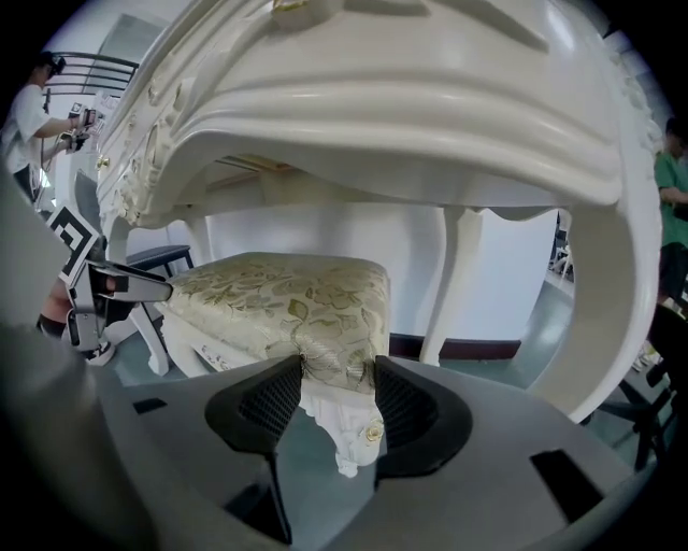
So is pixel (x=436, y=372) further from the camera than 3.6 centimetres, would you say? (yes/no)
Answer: Yes
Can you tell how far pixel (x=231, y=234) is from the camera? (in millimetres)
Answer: 566 millimetres
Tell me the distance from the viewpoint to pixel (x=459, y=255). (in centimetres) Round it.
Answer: 34 centimetres
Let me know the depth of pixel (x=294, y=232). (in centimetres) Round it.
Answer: 52 centimetres
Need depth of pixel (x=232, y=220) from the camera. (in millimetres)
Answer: 540 millimetres
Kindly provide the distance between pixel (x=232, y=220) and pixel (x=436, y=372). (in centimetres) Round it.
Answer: 72 centimetres
